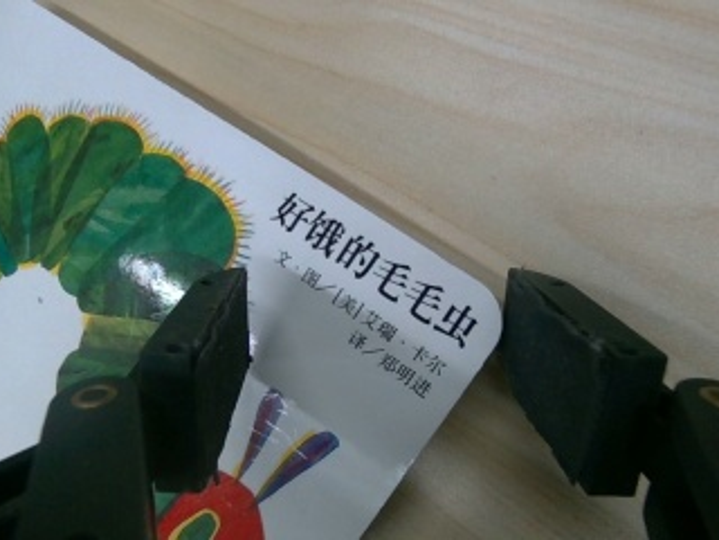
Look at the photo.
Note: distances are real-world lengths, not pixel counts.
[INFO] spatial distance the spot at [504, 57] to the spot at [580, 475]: 0.096 meters
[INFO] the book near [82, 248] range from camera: 0.145 meters
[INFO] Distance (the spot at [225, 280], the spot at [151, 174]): 0.068 meters
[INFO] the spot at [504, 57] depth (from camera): 0.122 meters
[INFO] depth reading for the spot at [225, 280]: 0.092 meters
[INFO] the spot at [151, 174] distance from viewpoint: 0.142 meters
